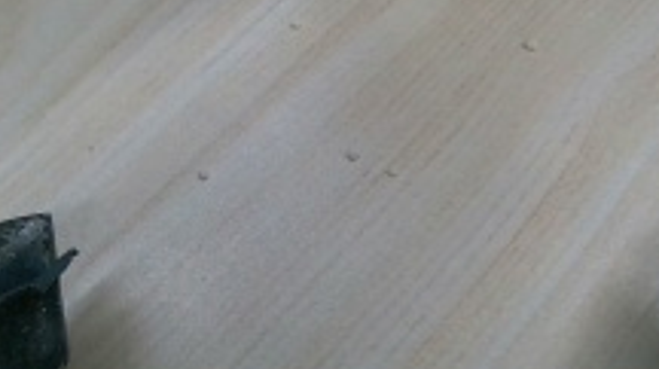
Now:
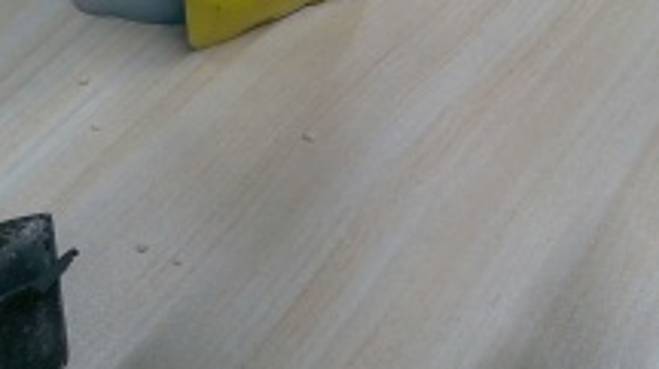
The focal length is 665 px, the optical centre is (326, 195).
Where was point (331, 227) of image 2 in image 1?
[559, 145]
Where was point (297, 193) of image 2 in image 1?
[519, 106]
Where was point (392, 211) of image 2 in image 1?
[628, 132]
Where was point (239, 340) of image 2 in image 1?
[464, 260]
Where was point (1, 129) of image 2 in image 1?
[195, 24]
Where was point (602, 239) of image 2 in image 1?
out of view
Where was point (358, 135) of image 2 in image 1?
[584, 47]
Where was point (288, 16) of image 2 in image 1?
out of view
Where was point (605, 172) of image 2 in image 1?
out of view
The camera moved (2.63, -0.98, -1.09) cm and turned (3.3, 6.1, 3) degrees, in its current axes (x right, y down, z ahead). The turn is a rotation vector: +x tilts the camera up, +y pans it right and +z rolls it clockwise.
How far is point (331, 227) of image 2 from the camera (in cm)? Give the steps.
Same point in image 1: (559, 145)
Lens distortion: small
With the camera's turn undone = (559, 145) rotated by (-3.3, -6.1, -3) degrees = (480, 174)
Parallax in x = 480 − 331 = 149 px
Pixels from centre = 480 − 326 = 154 px
Depth = (focal length × move right − pixels from centre × move ahead) ÷ parallax = (665 × 2.63 − 154 × (-1.09)) ÷ 149 = (1748.95 − (-167.86)) ÷ 149 = 1916.81 ÷ 149 = 12.9 cm
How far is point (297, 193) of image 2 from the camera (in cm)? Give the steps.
Same point in image 1: (519, 106)
Lens distortion: small
With the camera's turn undone = (519, 106) rotated by (-3.3, -6.1, -3) degrees = (440, 139)
Parallax in x = 440 − 297 = 143 px
Pixels from centre = 440 − 326 = 114 px
Depth = (focal length × move right − pixels from centre × move ahead) ÷ parallax = (665 × 2.63 − 114 × (-1.09)) ÷ 143 = (1748.95 − (-124.26)) ÷ 143 = 1873.21 ÷ 143 = 13.1 cm
